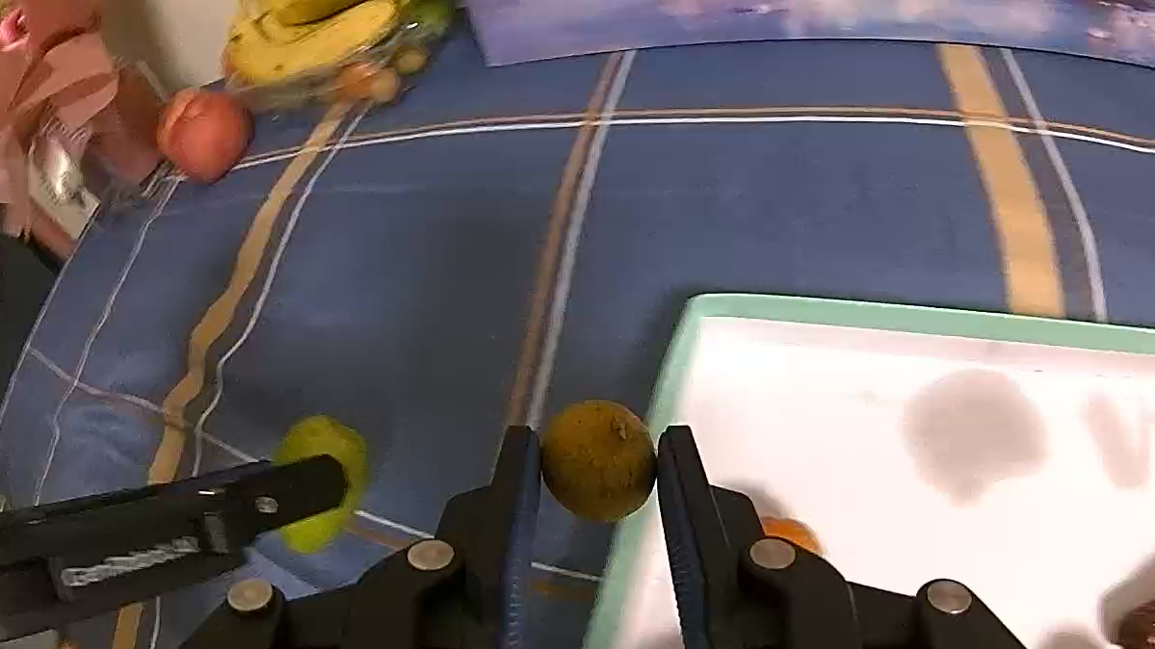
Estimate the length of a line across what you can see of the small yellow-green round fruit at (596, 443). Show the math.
Actual span ~ 2.7 cm
Endpoints: (595, 400), (600, 520)
Apparent span = sqrt((600 - 595)**2 + (520 - 400)**2) = 120 px
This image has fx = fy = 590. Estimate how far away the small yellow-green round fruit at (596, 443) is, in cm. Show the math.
Distance = focal length * actual span / apparent span = 590 * 2.7 / 120 = 13.3 cm
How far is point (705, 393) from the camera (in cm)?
21.3
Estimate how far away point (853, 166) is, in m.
0.246
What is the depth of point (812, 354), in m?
0.207
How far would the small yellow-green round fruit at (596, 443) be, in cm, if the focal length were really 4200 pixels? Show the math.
Distance = focal length * actual span / apparent span = 4200 * 2.7 / 120 = 94.5 cm
